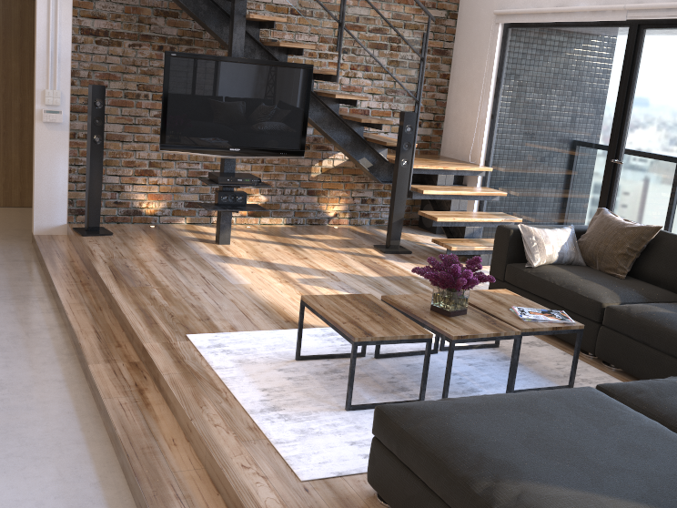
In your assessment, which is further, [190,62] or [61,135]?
[61,135]

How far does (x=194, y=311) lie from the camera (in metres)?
4.83

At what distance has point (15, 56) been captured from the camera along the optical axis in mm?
7952

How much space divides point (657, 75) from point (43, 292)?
4.64 m

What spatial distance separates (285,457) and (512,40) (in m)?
5.32

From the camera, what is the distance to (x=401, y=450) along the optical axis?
2.70 meters

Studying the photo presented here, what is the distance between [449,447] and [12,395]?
7.74 feet

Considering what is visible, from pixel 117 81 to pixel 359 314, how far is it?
153 inches

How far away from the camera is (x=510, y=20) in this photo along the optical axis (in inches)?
285

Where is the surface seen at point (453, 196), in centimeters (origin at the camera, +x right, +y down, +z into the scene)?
(102, -51, 720)

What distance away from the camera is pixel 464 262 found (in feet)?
22.7

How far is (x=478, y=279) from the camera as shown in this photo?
13.2 feet

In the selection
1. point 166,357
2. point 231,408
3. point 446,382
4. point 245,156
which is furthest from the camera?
point 245,156

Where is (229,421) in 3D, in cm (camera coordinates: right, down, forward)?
(-46, 71, 342)

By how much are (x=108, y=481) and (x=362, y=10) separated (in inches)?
178

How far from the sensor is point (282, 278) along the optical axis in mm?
5803

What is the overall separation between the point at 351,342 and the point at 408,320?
41 cm

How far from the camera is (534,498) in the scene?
2.29 meters

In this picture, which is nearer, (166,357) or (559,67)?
(166,357)

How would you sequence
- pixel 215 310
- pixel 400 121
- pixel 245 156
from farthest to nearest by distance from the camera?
pixel 400 121
pixel 245 156
pixel 215 310

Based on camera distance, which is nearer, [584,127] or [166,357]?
[166,357]

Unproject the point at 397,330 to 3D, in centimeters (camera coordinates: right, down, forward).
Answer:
(27, 35, 371)

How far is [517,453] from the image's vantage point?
2.53m
